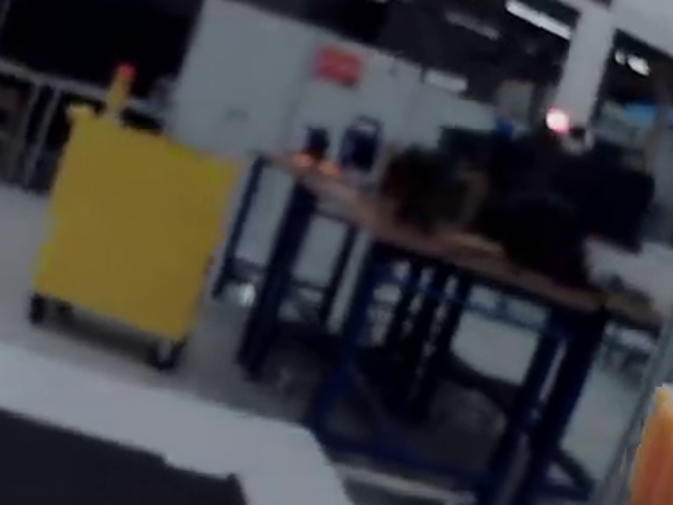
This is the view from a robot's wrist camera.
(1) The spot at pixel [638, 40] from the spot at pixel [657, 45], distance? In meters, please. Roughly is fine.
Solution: approximately 0.2 metres
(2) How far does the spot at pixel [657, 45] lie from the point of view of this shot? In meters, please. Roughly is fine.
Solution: approximately 7.5 metres
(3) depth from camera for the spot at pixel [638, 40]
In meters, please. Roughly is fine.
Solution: approximately 7.5 metres
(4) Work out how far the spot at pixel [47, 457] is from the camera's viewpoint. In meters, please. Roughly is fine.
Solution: approximately 0.8 metres
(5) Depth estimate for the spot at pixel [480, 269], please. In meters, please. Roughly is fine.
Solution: approximately 3.1 metres
